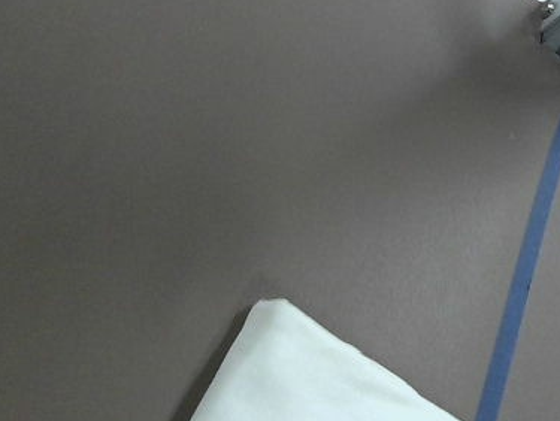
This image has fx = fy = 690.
How far is the spot at (202, 291) from me, looking through this camera (mm)? Roughly is fine. about 267 mm
Please compute the straight-line distance between the spot at (194, 384) and the spot at (133, 93). Give it in mm. Roughly is fine. about 115 mm
Depth of the spot at (133, 93) from the viewer (mm)? Roughly is fine. about 281 mm
Less than 100 mm between the lens and the spot at (194, 384)? Return a boolean. false
What depth does the camera see the spot at (427, 335) at (mm)? Roughly is fine. about 291 mm
I need to know if the spot at (272, 190) is closer than 100 mm to the camera. Return a boolean. false
What's the camera depth reading for the spot at (61, 133) (mm)? Roughly is fine. about 267 mm
How far off is the spot at (487, 353) from whoever took this picture (mm)? Roughly is fine. about 298 mm
